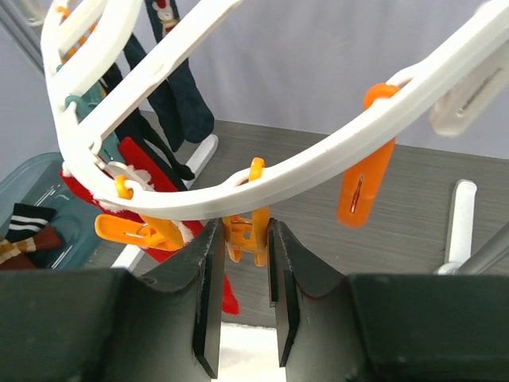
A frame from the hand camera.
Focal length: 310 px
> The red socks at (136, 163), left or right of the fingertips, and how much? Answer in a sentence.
The left/right displacement of the red socks at (136, 163) relative to the tool tip is 9.4 cm left.
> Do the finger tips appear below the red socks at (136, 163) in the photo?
Yes.
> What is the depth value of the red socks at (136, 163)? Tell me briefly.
The red socks at (136, 163) sit 25.1 cm from the camera.
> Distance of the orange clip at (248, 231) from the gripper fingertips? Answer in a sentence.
From the end effector fingertips to the orange clip at (248, 231) it is 0.8 cm.
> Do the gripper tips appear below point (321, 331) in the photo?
No.
